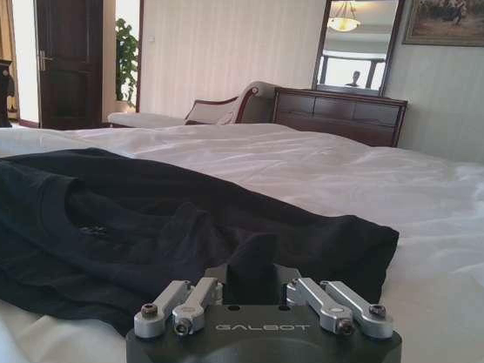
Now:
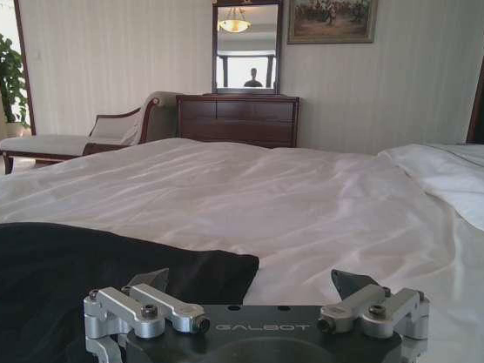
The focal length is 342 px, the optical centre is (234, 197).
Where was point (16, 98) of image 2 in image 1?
[127, 79]
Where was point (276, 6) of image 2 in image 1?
[396, 2]
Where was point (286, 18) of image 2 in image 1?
[406, 15]
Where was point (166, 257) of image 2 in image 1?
[291, 216]
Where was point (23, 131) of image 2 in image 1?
[128, 109]
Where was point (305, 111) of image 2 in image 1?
[411, 118]
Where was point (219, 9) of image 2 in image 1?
[333, 3]
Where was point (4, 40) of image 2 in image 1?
[126, 26]
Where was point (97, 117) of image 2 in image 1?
[195, 102]
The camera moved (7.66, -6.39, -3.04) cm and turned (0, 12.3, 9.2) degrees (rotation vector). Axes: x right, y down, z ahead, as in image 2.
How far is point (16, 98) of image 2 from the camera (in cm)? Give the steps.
Same point in image 1: (127, 79)
Lens distortion: small
Without the rotation = (127, 79) rotated by (0, -12.3, -9.2) degrees = (19, 93)
Disparity in y = 93 − 98 = -5 px, too small to triangulate
Estimated depth ≈ 511.0 cm
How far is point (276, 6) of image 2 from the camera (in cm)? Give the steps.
Same point in image 1: (396, 2)
Lens distortion: small
Without the rotation = (396, 2) rotated by (0, -12.3, -9.2) degrees = (283, -2)
Disparity in y = -2 − 6 = -8 px, too small to triangulate
Estimated depth ≈ 323.6 cm
